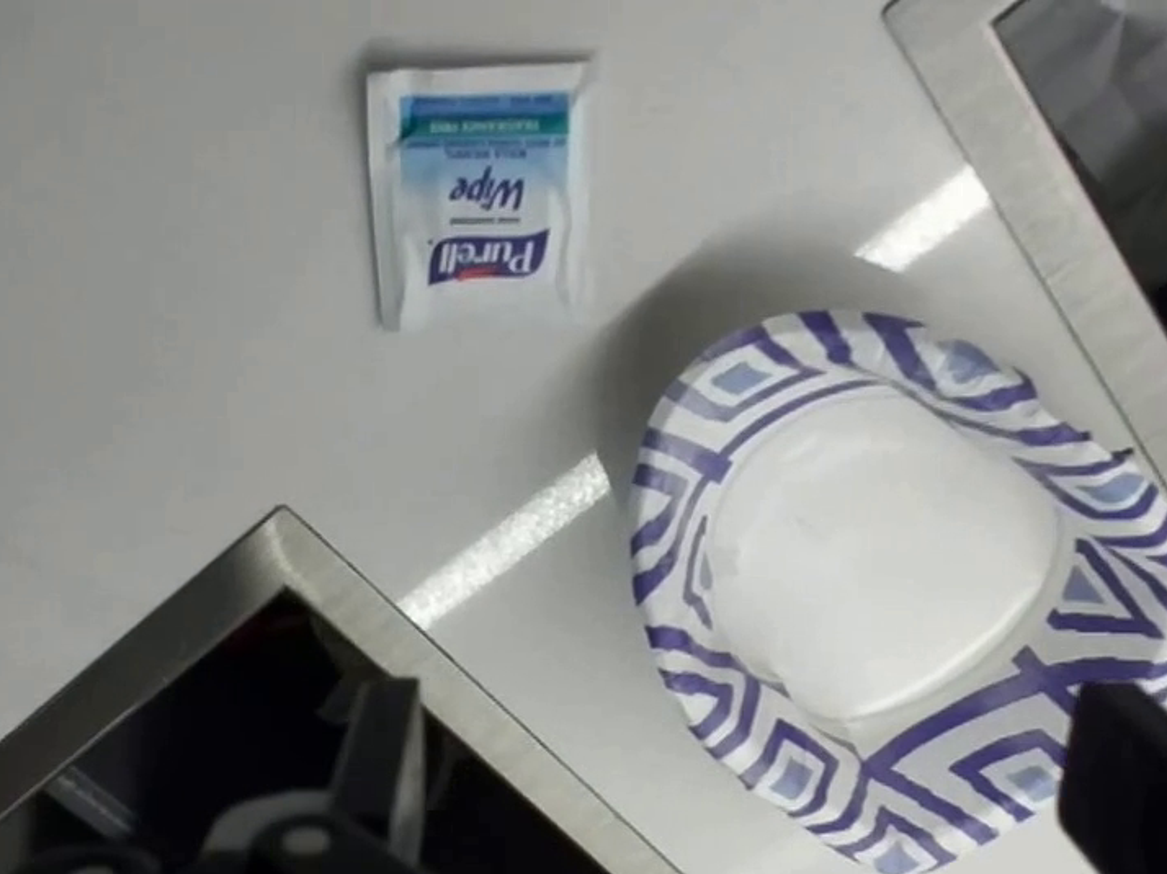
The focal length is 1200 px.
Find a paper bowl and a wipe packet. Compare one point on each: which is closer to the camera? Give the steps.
Paper bowl: at (881, 557), depth ≈ 33.2 cm
Wipe packet: at (487, 188), depth ≈ 27.5 cm
Depths: 27.5 < 33.2
Answer: wipe packet
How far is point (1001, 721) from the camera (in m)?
0.343
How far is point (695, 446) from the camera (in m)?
0.286
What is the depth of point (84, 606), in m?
0.329
